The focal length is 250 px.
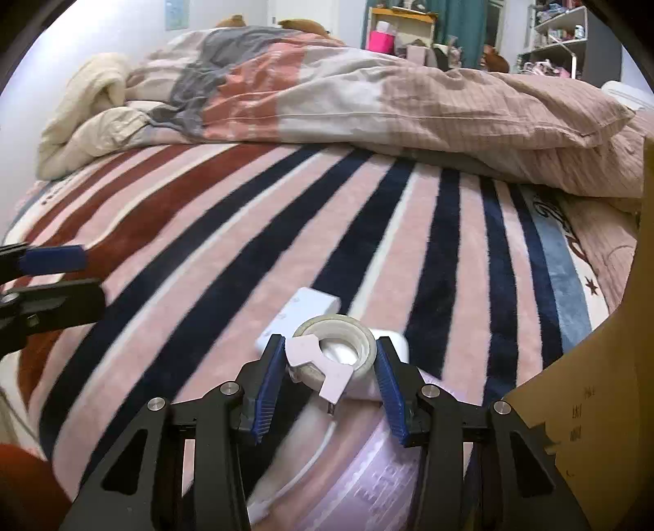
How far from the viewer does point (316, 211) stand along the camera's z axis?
9.23 inches

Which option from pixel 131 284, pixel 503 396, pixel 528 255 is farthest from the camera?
pixel 528 255

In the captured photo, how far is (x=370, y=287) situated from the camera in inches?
7.04

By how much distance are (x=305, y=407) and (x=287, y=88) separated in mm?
423

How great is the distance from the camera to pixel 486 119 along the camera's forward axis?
9.05 inches

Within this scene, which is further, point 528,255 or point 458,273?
point 528,255

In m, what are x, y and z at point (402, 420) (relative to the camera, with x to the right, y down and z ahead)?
(0.024, 0.045, 0.068)

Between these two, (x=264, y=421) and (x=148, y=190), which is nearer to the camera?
(x=264, y=421)

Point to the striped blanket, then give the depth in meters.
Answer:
(204, 266), 0.182 meters

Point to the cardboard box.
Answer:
[605, 409]

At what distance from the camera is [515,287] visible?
0.19 m

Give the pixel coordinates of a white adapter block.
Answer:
(303, 313)

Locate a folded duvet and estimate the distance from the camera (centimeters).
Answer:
(368, 102), 28.8 centimeters

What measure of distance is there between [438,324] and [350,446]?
100 mm

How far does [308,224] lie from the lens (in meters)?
0.22

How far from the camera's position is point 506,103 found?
0.22 m

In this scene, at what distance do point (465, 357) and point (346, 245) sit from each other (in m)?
0.13

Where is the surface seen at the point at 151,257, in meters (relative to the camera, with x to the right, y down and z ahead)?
(-0.154, -0.018, 0.183)

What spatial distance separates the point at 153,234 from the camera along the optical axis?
7.94 inches

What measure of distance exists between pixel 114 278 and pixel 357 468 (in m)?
0.23

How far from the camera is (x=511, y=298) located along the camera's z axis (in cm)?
17.8
